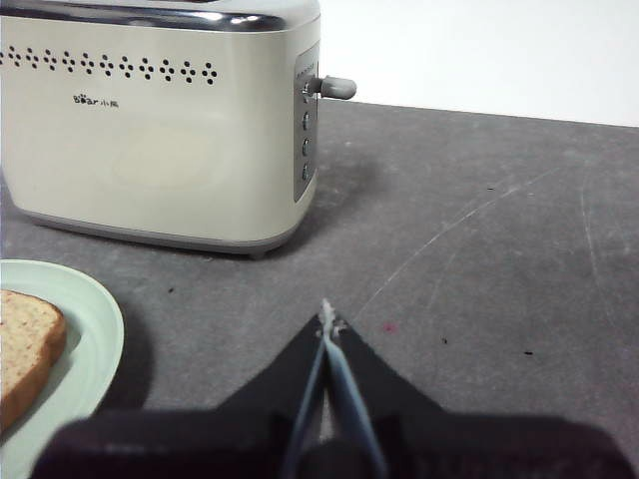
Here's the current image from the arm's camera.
The camera is separated from the spot at pixel 315,392 by 0.104 m.
The camera sees the spot at pixel 409,352 at a depth of 0.287 m.
The range from the camera to the spot at pixel 274,215 is 0.338 m.
The spot at pixel 537,403 is at a depth of 0.259 m.
The 3D distance between the spot at pixel 409,352 and the spot at pixel 235,349 comes to 0.110 m.
Relative to the camera, the spot at pixel 14,443 sits at a depth of 0.220 m.
